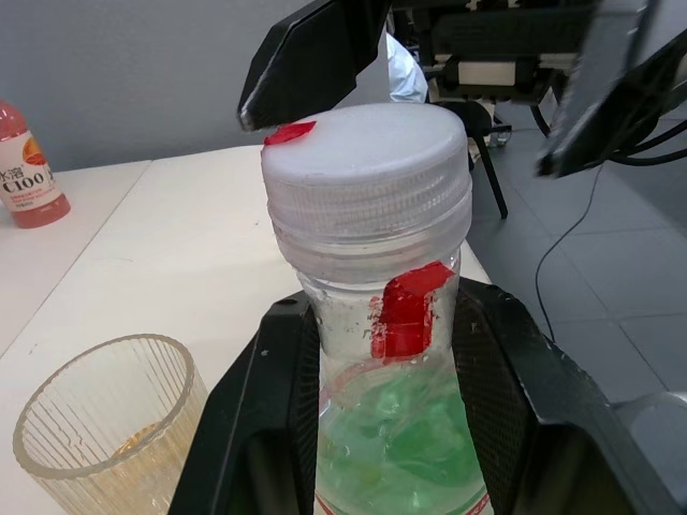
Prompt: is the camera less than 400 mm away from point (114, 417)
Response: yes

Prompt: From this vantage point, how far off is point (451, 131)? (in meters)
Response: 0.070 m

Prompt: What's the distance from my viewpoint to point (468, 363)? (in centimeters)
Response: 8.1 cm

